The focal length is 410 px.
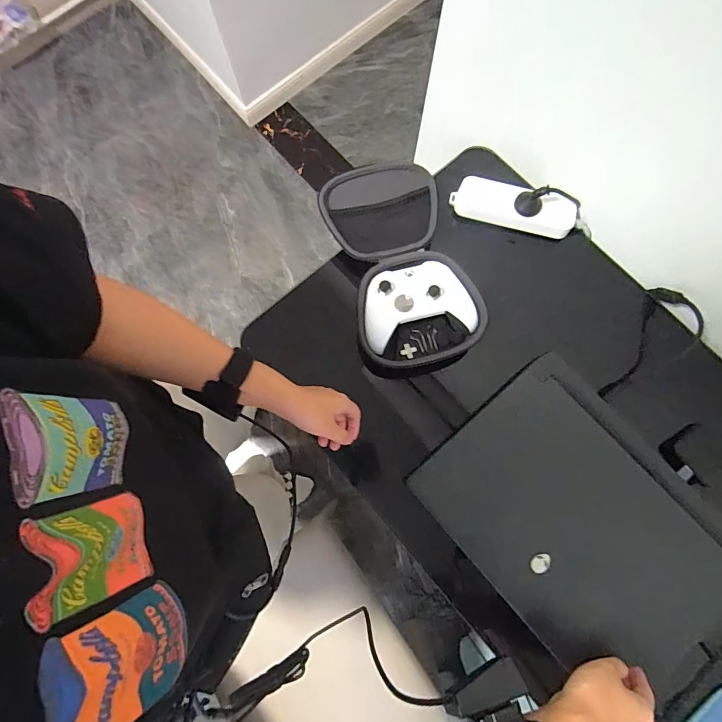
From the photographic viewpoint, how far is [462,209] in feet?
2.032

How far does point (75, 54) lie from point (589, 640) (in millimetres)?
2662

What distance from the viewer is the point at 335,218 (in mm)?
619

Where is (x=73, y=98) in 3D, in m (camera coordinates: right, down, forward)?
(-1.296, -1.184, 1.853)

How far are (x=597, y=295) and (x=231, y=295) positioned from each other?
118.0 cm

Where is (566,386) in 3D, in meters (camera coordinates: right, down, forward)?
(0.280, 0.035, 0.561)

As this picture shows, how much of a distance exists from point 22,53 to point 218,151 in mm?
1067

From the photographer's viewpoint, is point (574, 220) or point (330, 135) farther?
point (330, 135)

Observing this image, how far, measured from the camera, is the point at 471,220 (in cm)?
62.3

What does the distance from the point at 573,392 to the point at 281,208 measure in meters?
1.362

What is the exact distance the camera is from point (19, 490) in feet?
0.657

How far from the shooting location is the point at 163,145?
5.594 ft

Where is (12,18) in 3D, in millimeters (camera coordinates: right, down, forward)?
(-1484, -1462, 1751)

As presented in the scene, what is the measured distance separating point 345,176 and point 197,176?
4.440 ft

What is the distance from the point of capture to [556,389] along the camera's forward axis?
564 millimetres

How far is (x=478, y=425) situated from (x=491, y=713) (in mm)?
324

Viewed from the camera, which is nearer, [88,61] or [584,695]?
[584,695]

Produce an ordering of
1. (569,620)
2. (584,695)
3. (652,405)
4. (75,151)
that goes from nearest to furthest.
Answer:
(584,695) → (569,620) → (652,405) → (75,151)

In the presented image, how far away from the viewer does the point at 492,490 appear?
0.582 m

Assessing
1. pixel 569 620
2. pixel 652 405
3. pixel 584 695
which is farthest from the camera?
pixel 652 405

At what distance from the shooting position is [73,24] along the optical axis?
1825mm

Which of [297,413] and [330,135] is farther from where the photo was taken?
[330,135]

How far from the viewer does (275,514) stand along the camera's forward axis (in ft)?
2.291
